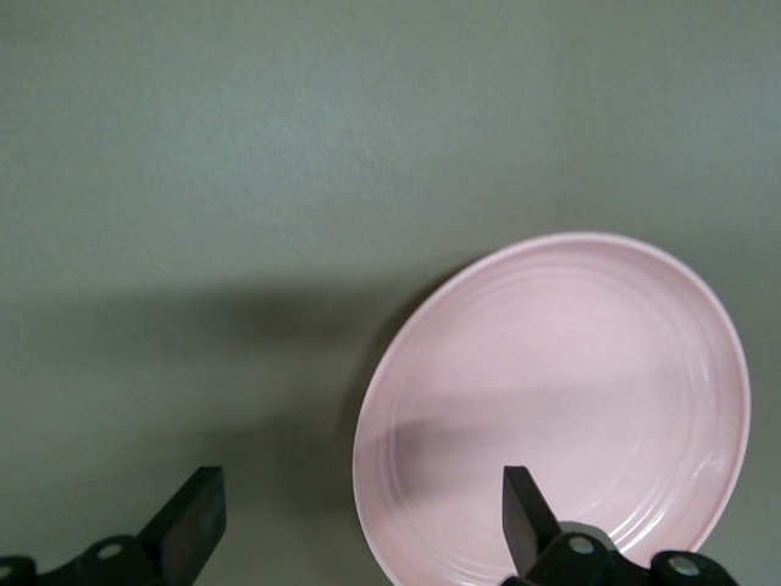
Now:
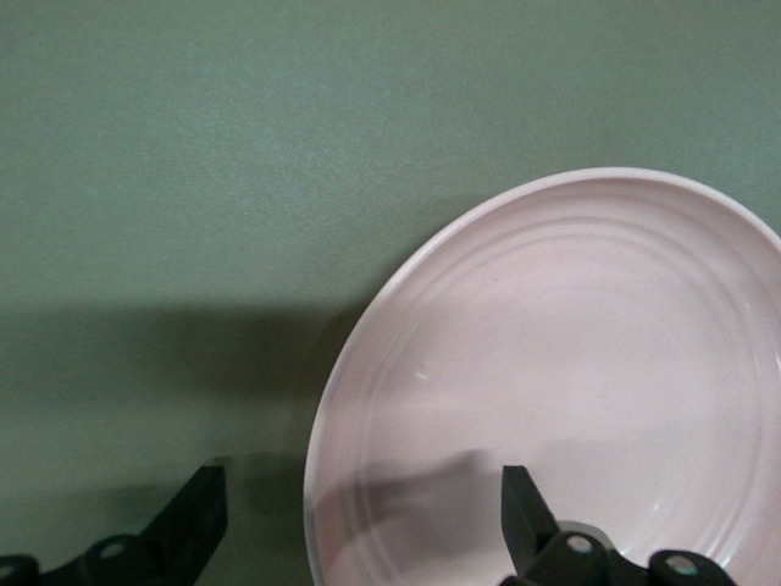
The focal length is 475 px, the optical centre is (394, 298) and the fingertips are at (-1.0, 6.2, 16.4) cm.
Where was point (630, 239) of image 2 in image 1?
[591, 275]
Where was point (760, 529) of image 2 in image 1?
[688, 492]
